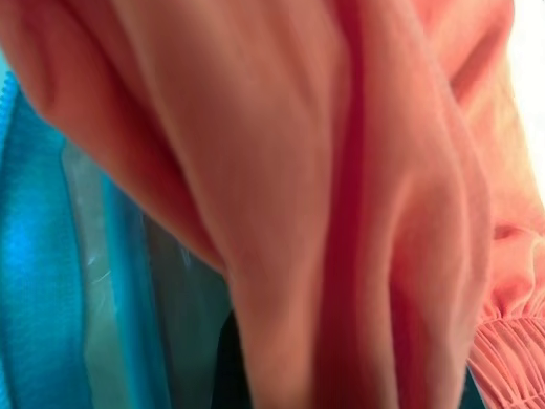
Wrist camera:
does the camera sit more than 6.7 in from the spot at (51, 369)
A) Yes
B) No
B) No
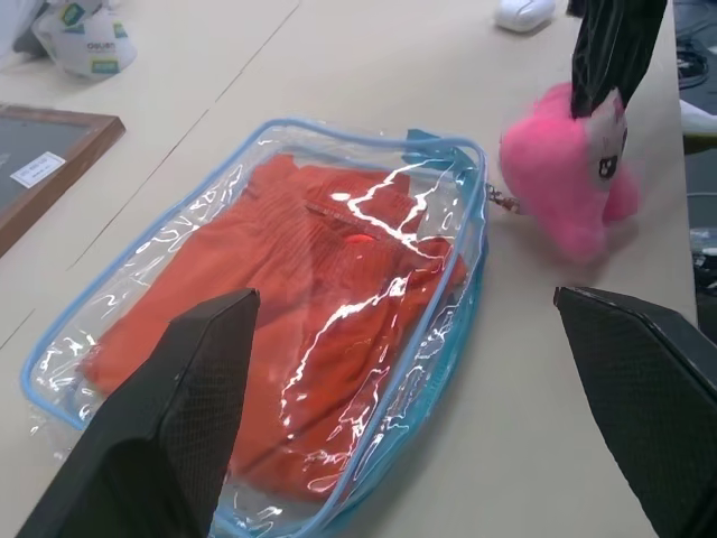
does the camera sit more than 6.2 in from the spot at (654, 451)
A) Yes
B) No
B) No
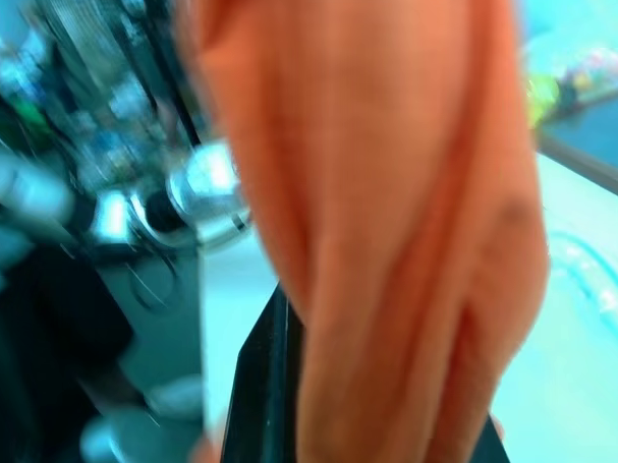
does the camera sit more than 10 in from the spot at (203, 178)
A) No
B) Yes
B) Yes
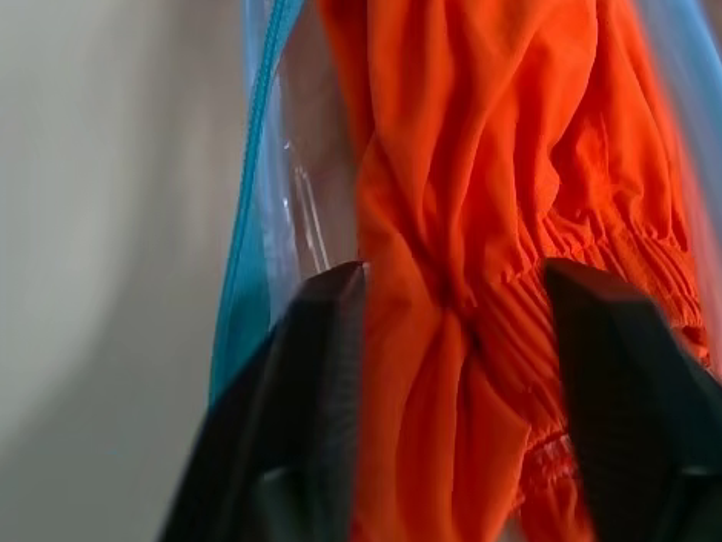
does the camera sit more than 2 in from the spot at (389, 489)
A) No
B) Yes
B) Yes
